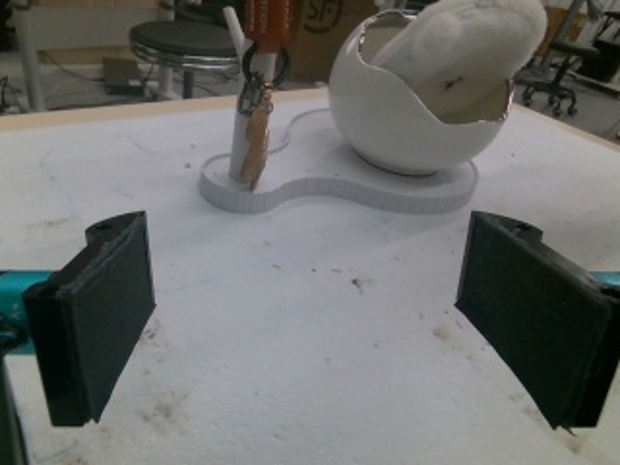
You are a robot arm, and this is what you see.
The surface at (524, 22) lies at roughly 278 mm from the camera.
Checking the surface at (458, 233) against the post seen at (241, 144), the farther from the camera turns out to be the surface at (458, 233).
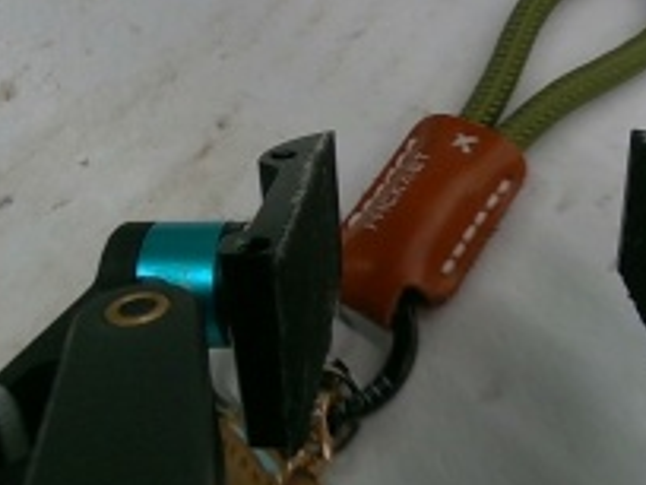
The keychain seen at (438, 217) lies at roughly 115 mm from the camera.
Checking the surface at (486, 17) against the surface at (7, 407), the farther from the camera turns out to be the surface at (486, 17).
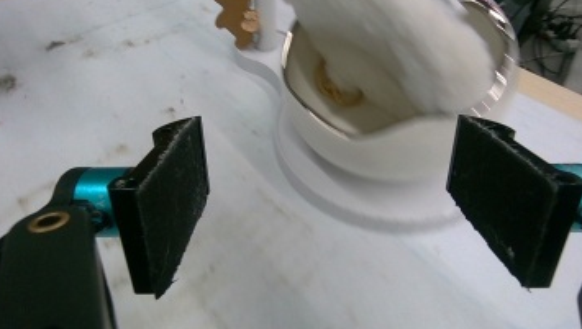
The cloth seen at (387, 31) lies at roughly 142 mm from the camera.
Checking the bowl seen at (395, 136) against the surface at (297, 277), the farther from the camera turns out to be the surface at (297, 277).
